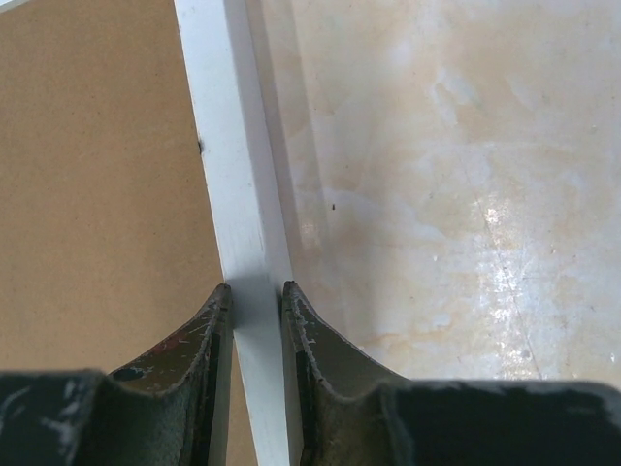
What distance is the point at column 202, row 53 from the camera at? Answer in cm. Answer in a sentence. -> The depth is 14 centimeters.
Kindly provide the distance between the point at column 332, row 178 and the point at column 186, row 309. Answer in cm. Answer in a sentence. -> That's roughly 8 centimeters.
Less than 9 centimeters between the lens and the point at column 332, row 178? (yes/no) -> No
Order the point at column 22, row 106 and the point at column 528, row 283 by distance to the camera: which is closest? Tell me briefly. -> Closer: the point at column 528, row 283
The point at column 238, row 208 is how far from the camera? Answer in cm. Tell me briefly. -> About 14 centimeters.
What is the Euclidean distance between the point at column 202, row 53 and the point at column 528, row 283? Answer in cm. Tell me briefly. -> Estimated: 14 centimeters.
